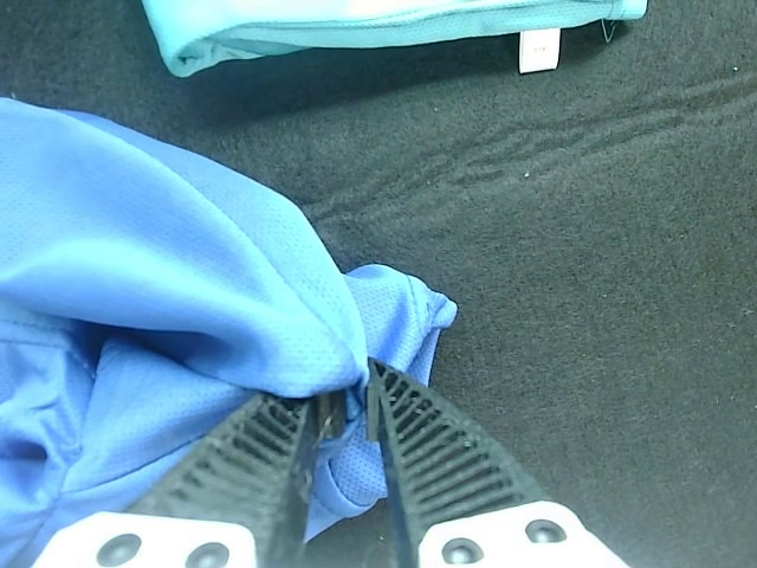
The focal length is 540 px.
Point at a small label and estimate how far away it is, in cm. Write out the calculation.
Position in the image: (539, 46)
Opposite edges: (519, 51), (558, 51)
Size in the image = 558 - 519 = 39 px
Actual size ≈ 1.4 cm
Depth = focal length * actual size / size in the image = 540 * 1.4 / 39 = 19.4 cm
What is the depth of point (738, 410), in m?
0.186
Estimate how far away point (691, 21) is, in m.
0.198
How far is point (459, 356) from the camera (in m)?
0.183
